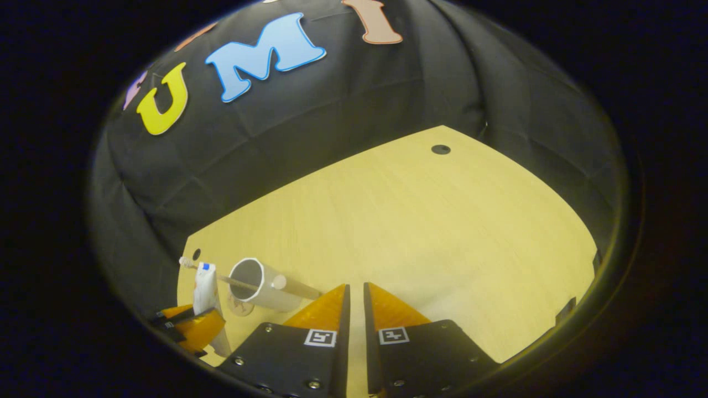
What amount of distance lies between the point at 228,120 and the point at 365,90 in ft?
1.541

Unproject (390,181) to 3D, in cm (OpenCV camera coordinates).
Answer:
(8.5, -6.0, 40.9)

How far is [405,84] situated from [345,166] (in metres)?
0.405

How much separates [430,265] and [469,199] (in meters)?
0.169

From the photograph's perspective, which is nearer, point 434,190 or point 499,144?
point 434,190

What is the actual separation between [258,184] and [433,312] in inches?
26.81

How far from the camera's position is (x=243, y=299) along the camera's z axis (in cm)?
17.0

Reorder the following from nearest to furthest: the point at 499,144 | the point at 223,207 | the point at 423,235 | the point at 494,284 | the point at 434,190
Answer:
1. the point at 494,284
2. the point at 423,235
3. the point at 434,190
4. the point at 499,144
5. the point at 223,207

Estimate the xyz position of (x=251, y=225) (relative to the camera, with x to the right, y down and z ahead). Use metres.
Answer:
(-0.295, 0.071, 0.440)

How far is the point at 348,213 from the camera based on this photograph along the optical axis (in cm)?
37.5

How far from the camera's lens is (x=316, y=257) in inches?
12.39

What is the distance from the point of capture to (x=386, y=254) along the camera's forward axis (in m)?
0.282

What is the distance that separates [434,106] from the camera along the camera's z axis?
53.6 centimetres

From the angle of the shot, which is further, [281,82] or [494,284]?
[281,82]

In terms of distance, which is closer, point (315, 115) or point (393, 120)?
point (315, 115)

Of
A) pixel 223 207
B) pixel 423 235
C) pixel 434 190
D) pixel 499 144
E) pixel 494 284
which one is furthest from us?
pixel 223 207

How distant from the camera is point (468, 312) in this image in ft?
0.539

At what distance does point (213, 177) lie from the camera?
0.516m

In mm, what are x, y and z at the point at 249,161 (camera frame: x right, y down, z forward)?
(-373, -170, 533)

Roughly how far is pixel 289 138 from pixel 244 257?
1.417ft

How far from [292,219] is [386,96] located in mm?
532

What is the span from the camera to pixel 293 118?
0.481 m

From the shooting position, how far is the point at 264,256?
13.68 inches
